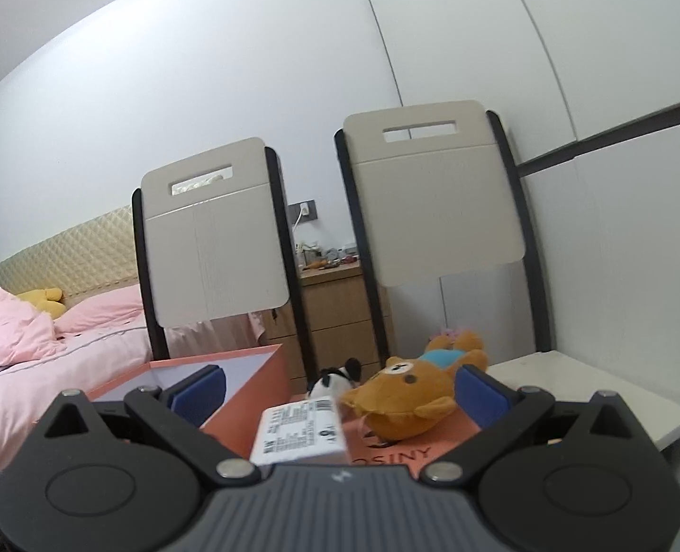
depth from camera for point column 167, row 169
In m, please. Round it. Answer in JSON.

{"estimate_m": 0.7}

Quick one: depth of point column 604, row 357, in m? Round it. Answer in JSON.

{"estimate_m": 0.4}

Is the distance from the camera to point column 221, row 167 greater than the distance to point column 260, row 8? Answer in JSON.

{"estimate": false}

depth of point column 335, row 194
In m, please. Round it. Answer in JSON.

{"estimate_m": 1.5}

